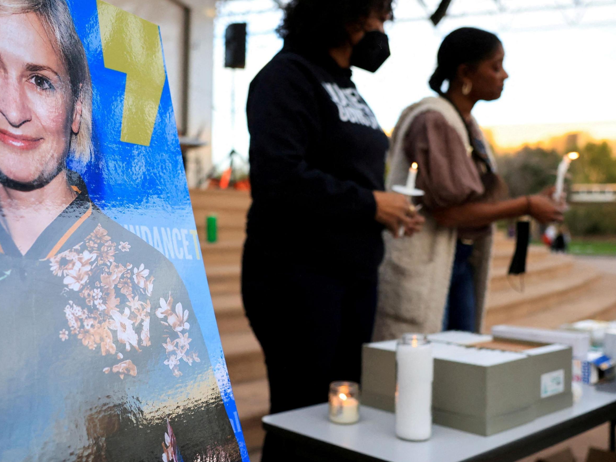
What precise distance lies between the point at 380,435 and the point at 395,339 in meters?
0.46

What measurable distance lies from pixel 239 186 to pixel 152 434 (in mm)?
7870

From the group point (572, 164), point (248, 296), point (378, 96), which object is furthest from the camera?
point (378, 96)

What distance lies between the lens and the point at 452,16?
51.5ft

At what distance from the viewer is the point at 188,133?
9.82 m

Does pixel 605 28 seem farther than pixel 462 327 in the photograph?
Yes

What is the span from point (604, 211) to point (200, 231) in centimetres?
2480

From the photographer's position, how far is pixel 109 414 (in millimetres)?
629

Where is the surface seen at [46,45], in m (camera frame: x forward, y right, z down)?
(0.69, -0.29, -0.21)

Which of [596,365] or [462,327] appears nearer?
[596,365]

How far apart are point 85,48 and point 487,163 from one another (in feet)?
3.64

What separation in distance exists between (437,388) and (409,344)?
0.43 feet

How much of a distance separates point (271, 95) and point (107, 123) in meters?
0.47

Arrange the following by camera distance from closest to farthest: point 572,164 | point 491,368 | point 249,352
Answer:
point 491,368 → point 572,164 → point 249,352

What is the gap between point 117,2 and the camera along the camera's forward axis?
7.73m

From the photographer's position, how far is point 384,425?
1042 millimetres

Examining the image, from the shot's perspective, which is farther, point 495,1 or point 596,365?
point 495,1

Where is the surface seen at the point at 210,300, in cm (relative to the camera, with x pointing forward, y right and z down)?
(79, -12, 9)

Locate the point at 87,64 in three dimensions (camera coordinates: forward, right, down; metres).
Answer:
(0.74, -0.27, -0.20)

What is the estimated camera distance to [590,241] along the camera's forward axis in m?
27.0

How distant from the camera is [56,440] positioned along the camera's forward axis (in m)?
0.58

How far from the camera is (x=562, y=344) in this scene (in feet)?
4.19

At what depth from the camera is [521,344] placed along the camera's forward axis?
3.99 feet
